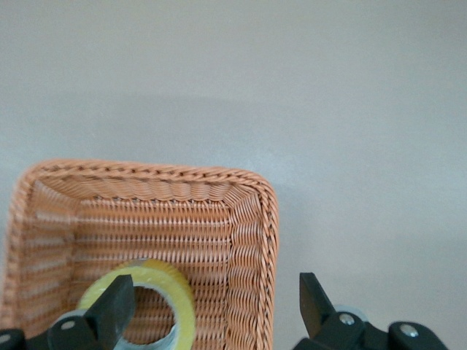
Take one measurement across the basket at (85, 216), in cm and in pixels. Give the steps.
Actual span ≈ 24.2 cm
Edge pixels: (6, 246), (275, 262)
Apparent span = √((275 - 6)² + (262 - 246)²) = 269 px
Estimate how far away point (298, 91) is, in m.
0.358
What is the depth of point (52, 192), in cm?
27.4
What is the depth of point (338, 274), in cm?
34.3
